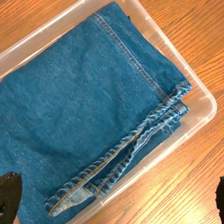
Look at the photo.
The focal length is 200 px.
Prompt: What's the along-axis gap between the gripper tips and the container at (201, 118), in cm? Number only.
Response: 21.0

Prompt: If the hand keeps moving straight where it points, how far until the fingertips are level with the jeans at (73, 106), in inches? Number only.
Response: 8.7

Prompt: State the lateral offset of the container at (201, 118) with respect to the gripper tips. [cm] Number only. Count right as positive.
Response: +13.1

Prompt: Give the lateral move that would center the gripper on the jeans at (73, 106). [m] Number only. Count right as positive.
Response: -0.070

